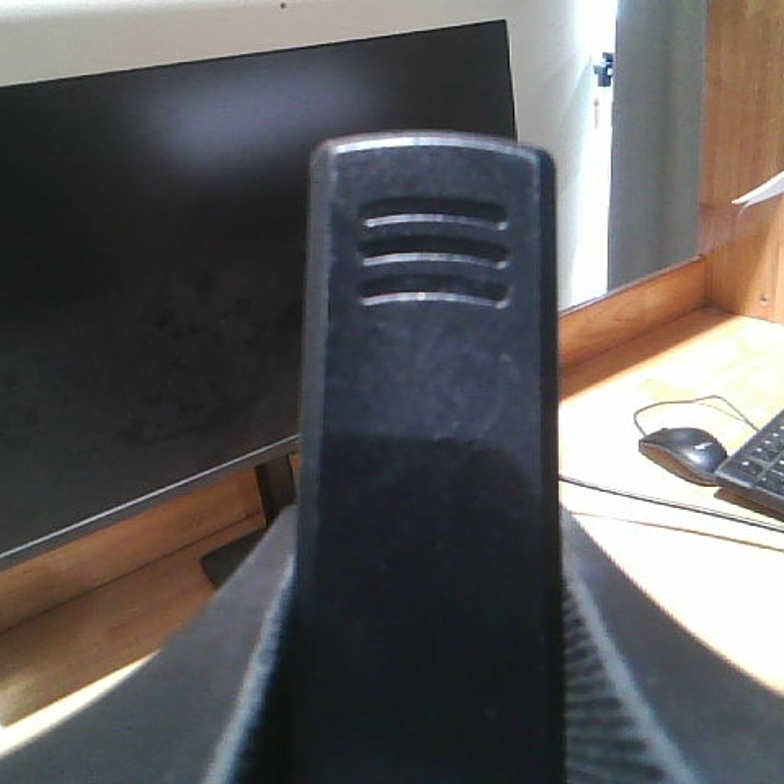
**Does the black mouse fall inside the left half of the frame?**
no

**Supposing the image were spun a quarter turn twice, would the black mouse lie to the right or left of the black stapler?**
left

**In a nearest-first ordering of the black mouse and the black stapler by distance from the camera, would placing the black stapler first be wrong or correct?**
correct

**If the camera's far clipping plane were pulled steadily inward, which of the black stapler or the black mouse would get clipped first?**
the black mouse

